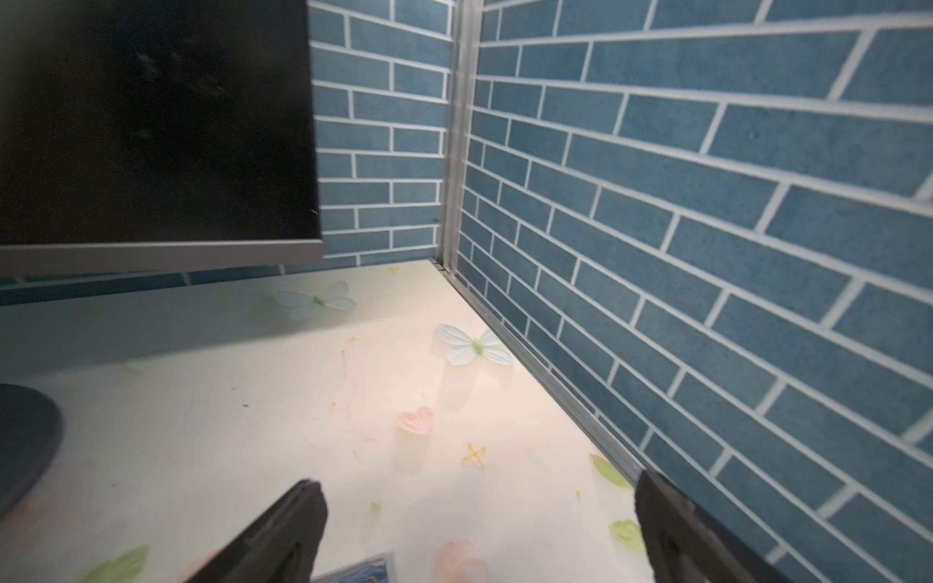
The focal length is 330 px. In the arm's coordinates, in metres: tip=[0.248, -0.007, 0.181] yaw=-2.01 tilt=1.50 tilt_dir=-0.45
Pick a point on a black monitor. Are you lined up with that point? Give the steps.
Black monitor: pixel (157, 134)
Where the gripper would land if it went straight down: below the image
Gap right in the image ≈ -0.173 m
Gap up in the image ≈ 0.130 m
Image right, in the arm's axes = (cos(yaw), sin(yaw)) = (cos(-2.01), sin(-2.01)) = (-0.425, -0.905)
Image up, in the arm's axes = (-sin(yaw), cos(yaw)) = (0.905, -0.425)
Move = gap right × image right + gap up × image up = -0.173 × (-0.425, -0.905) + 0.130 × (0.905, -0.425) = (0.191, 0.101) m
New position = tip + move = (0.248, -0.007) + (0.191, 0.101) = (0.439, 0.094) m
Length of the move = √(0.191² + 0.101²) = 0.216 m
Lined up (within 0.02 m)? 0.216 ≥ 0.02, so no
